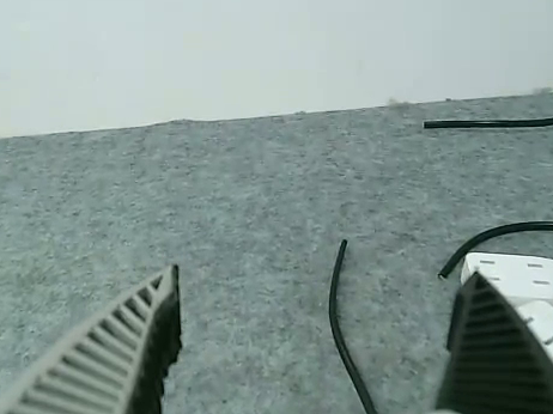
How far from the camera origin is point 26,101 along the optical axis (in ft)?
1.50

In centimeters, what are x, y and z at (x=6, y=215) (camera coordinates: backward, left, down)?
(-37.5, 19.2, 0.7)

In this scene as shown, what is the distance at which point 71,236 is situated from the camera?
35.2cm

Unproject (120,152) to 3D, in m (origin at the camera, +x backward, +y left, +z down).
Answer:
(-0.437, 0.129, -0.045)

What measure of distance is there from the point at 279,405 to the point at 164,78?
0.983 ft

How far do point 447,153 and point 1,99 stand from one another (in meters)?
0.37

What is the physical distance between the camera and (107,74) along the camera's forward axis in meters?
0.45

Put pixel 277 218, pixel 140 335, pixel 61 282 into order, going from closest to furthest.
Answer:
pixel 140 335, pixel 61 282, pixel 277 218

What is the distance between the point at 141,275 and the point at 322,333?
0.368 ft

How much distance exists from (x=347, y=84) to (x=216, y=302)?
0.24 meters

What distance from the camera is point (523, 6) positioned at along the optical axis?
42.8 cm

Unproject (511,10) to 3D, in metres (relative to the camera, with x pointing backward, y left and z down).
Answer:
(-0.429, -0.182, -0.153)

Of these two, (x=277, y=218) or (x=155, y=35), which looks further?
(x=155, y=35)

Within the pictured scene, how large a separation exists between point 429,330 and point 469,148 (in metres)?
0.18

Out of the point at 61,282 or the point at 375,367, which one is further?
the point at 61,282

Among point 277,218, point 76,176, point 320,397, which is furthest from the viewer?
point 76,176

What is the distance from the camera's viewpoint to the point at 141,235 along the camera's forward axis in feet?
1.14

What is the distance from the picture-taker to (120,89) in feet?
1.49

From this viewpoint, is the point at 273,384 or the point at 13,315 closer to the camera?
the point at 273,384

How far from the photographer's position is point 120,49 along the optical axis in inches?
17.09

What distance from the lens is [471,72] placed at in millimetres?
458

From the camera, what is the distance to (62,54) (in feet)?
1.43

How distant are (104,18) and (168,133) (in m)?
0.10
